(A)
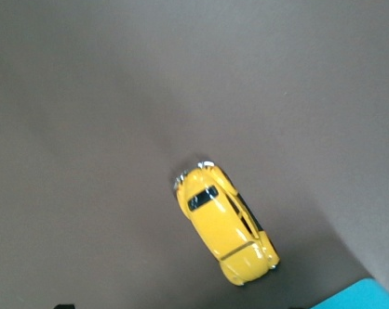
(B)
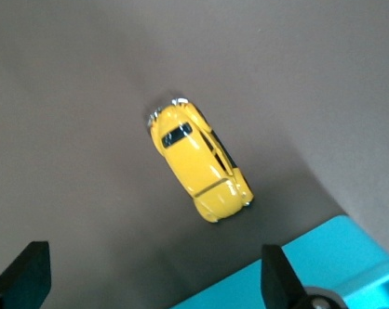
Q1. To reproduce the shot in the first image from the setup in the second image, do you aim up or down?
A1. Up.

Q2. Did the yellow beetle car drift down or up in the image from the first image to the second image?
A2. Up.

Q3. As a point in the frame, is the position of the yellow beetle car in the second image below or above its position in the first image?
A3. Above.

